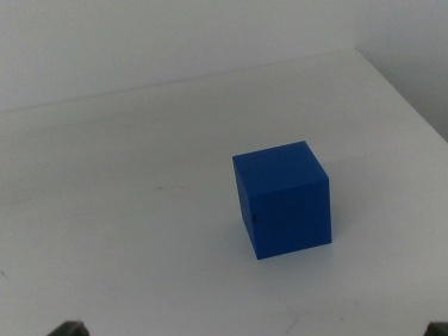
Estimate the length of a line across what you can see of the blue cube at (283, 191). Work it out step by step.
True size ~ 7.0 cm
Opposite edges: (274, 147), (297, 250)
Apparent size = sqrt((297 - 274)**2 + (250 - 147)**2) = 106 px
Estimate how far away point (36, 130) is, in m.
0.577
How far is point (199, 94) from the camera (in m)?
0.589
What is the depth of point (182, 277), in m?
0.347
